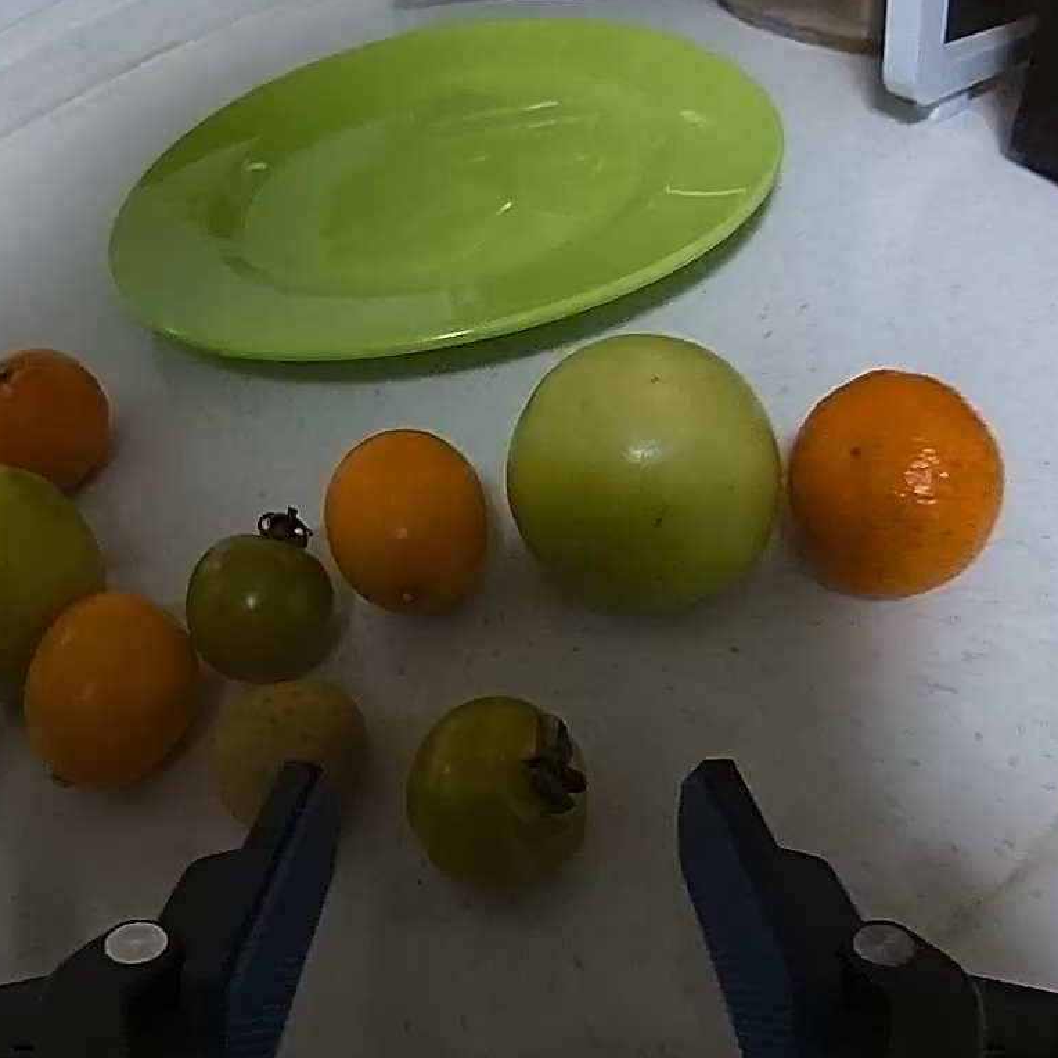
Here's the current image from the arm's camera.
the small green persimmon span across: 2.7 centimetres
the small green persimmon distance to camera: 12.0 centimetres
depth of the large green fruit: 13.4 centimetres
